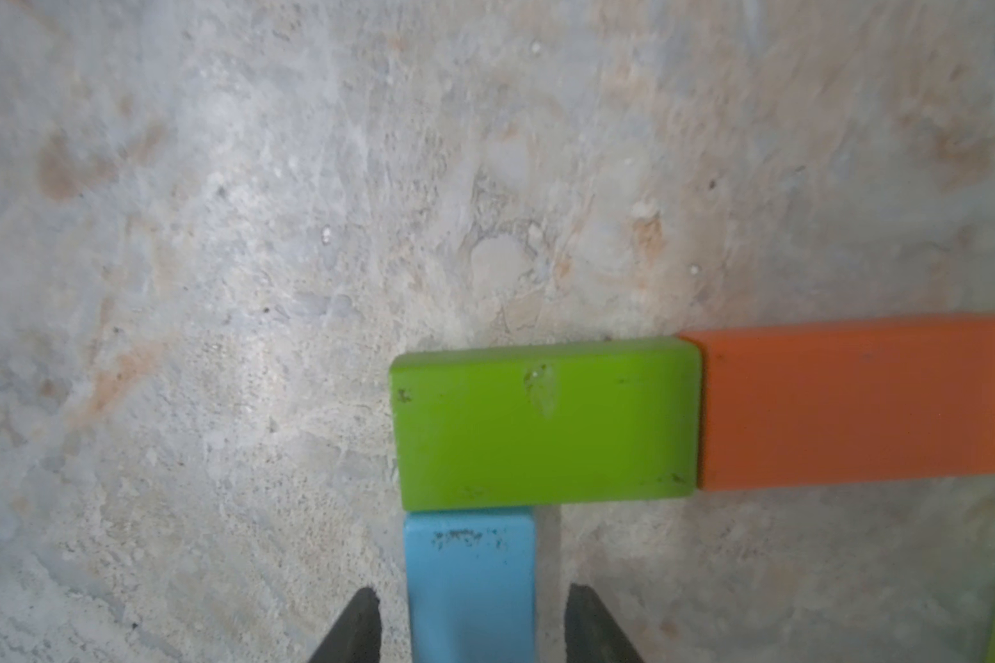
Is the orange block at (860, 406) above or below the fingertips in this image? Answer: Above
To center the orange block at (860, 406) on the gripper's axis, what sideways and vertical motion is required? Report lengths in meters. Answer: Right: 0.076 meters, up: 0.043 meters
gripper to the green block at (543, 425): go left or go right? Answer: Right
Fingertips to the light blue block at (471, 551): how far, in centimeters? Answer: 1.3 centimeters
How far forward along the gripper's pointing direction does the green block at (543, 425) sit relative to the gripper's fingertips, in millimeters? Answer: 9 millimeters
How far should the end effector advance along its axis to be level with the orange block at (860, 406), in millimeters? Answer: 10 millimeters
